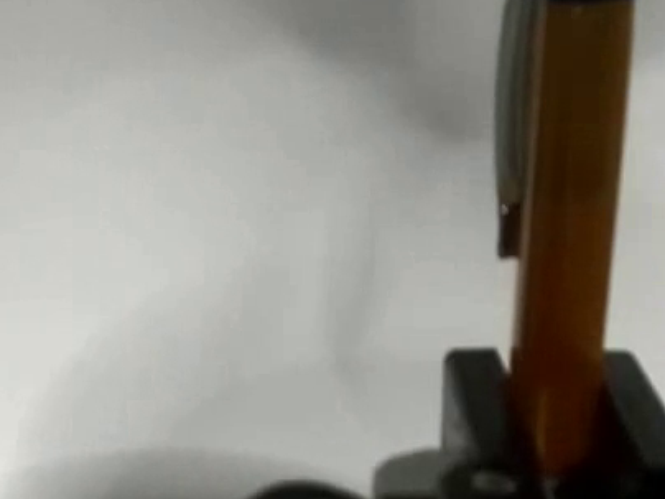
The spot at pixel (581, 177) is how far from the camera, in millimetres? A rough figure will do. 144mm
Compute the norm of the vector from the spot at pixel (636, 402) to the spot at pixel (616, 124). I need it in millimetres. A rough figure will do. 35mm
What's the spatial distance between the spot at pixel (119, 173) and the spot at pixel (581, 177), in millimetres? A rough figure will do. 129mm
